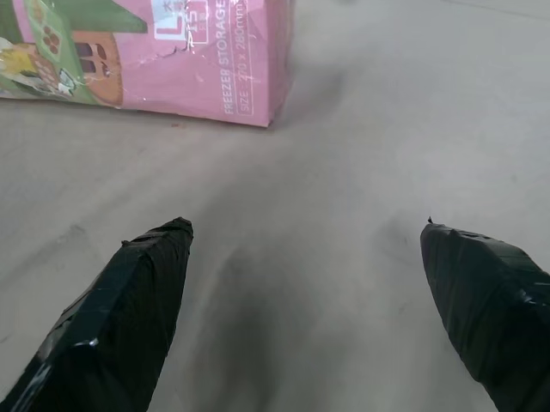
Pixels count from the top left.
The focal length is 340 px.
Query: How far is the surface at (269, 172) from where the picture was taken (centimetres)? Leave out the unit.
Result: 14.1
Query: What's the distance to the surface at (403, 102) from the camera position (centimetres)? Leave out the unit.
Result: 16.8
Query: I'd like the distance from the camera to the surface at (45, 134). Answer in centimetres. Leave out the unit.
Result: 16.0
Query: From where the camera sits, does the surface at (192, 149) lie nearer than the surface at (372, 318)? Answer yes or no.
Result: no
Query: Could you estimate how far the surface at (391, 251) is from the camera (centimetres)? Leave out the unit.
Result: 11.7
